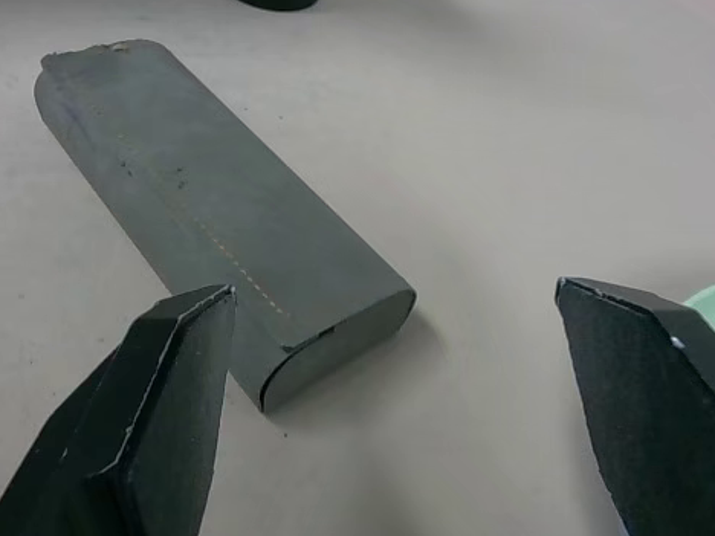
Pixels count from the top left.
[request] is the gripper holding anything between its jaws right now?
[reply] No, there's nothing gripped between the jaws.
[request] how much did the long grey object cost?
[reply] Can't tell its price from the photo.
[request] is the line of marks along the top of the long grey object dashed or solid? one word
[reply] Dashed
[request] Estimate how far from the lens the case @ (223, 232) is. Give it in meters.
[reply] It's about 0.159 meters away.
